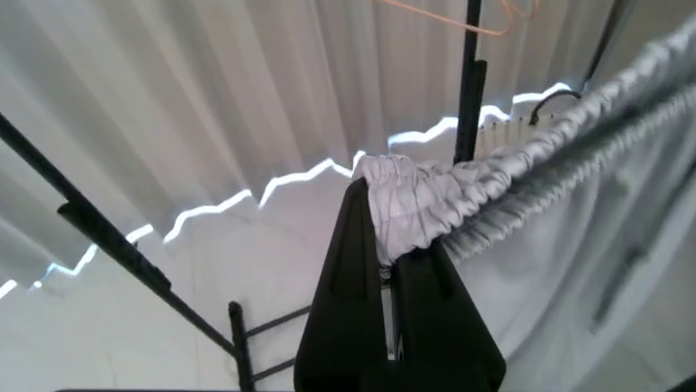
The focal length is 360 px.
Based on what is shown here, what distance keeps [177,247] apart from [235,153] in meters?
0.464

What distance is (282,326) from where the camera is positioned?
1.155m

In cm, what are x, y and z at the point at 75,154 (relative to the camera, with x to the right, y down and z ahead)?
(-88.8, -13.6, 115.8)

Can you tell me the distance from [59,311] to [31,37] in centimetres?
95.6

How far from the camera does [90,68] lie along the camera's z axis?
3.421ft

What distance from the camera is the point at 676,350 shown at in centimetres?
94.7

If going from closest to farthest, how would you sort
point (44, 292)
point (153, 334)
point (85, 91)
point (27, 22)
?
point (27, 22)
point (85, 91)
point (153, 334)
point (44, 292)

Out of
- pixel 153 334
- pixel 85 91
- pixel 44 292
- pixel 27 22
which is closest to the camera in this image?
pixel 27 22

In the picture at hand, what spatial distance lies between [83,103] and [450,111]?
1.391m

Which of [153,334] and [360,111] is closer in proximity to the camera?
[153,334]

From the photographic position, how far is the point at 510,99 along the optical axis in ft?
5.359

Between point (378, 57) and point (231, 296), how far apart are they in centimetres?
100.0

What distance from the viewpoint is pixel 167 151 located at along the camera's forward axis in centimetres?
130.5

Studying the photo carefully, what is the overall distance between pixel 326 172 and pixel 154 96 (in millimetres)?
730

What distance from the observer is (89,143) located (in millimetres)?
1155

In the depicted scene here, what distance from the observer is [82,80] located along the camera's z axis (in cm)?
106.0

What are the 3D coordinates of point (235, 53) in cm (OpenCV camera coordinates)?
(-36.3, -46.1, 115.7)

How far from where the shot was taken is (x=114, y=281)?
4.494ft

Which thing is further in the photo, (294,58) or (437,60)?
(437,60)

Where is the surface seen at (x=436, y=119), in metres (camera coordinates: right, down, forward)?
(0.404, -0.348, 1.625)

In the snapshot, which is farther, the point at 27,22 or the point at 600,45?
the point at 600,45

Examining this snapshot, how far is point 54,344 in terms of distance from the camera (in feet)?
4.029

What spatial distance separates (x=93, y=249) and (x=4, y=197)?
362mm
